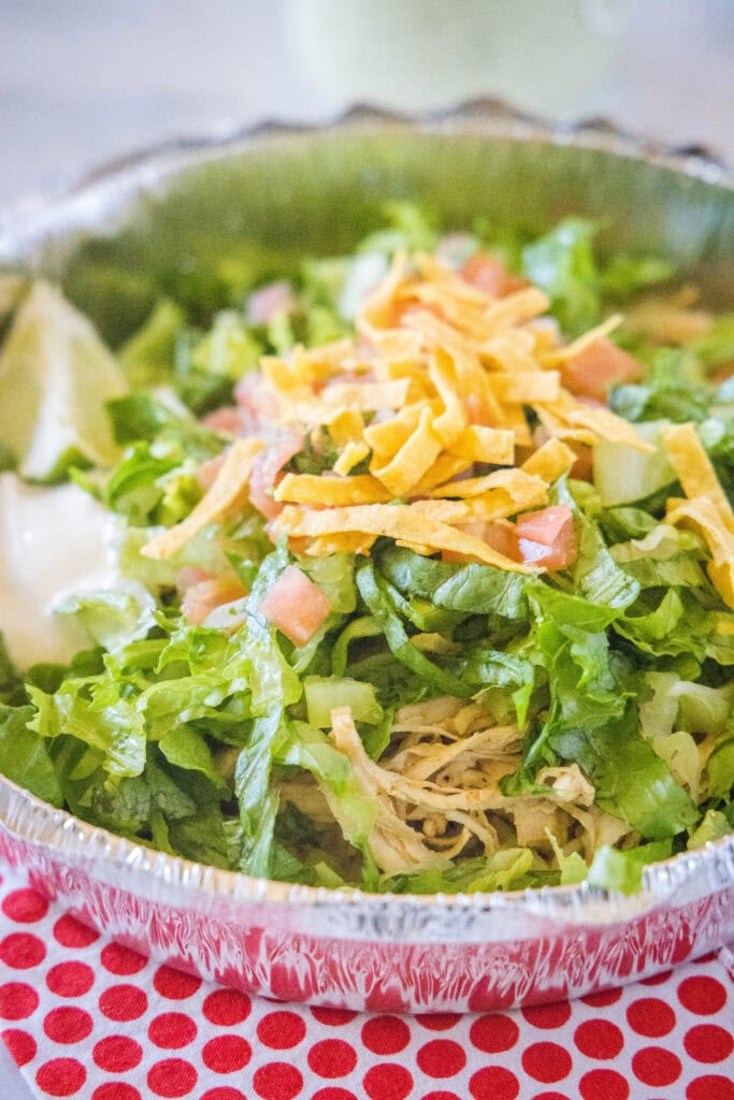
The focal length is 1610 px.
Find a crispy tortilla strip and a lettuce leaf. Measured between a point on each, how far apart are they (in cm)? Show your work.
Crispy tortilla strip: pixel (393, 531), depth ≈ 35.7 cm
Lettuce leaf: pixel (629, 776), depth ≈ 34.4 cm
Offset in the image plane ≈ 7.2 cm
Depth offset = 35.7 - 34.4 = 1.3 cm
Total distance = √(offset in the image plane² + depth offset²) = √(7.2² + 1.3²) = 7.3 cm
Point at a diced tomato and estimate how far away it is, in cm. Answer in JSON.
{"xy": [272, 473], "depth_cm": 38.2}
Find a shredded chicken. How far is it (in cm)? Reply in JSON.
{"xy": [460, 789], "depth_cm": 35.4}
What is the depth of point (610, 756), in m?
0.35
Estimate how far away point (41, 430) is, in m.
0.47
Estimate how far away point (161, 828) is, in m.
0.35
